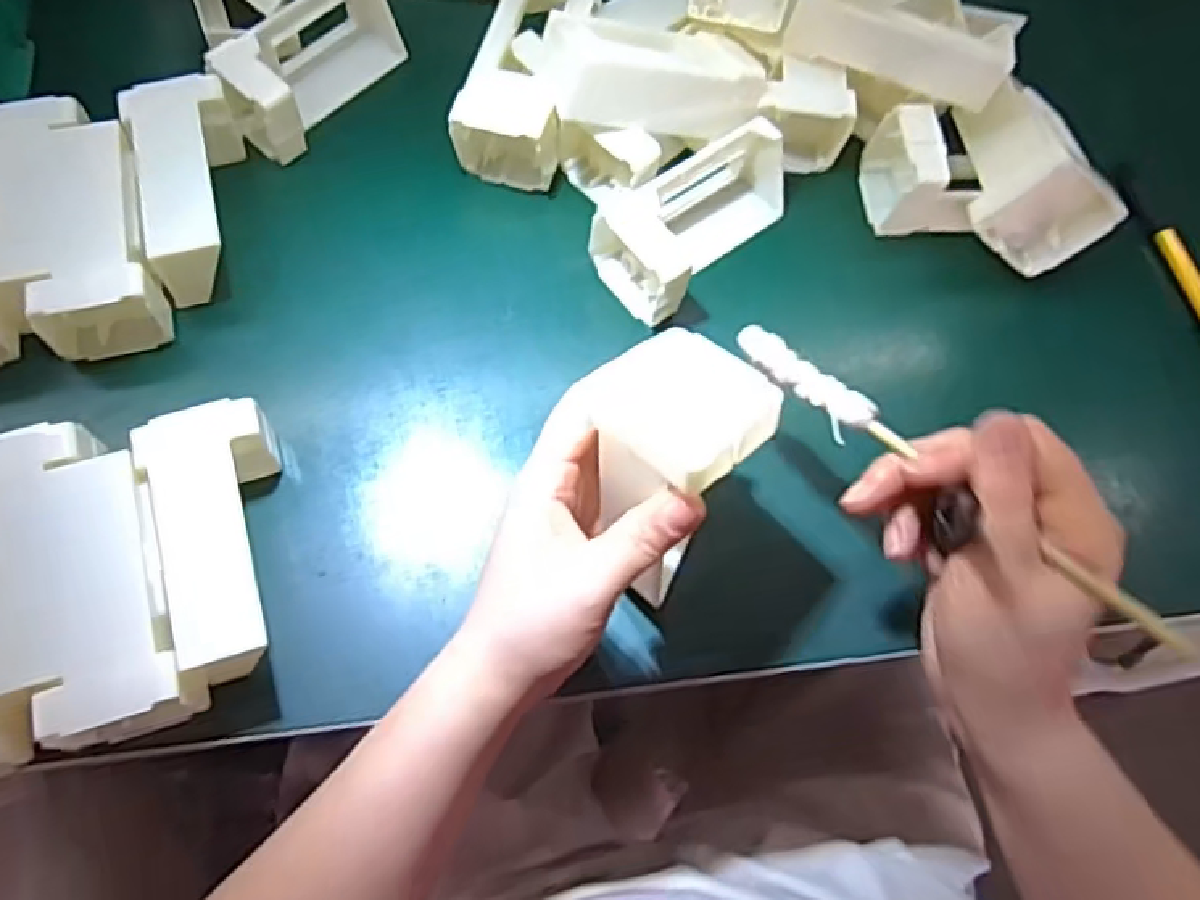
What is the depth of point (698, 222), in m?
0.445
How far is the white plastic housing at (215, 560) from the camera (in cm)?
39.3
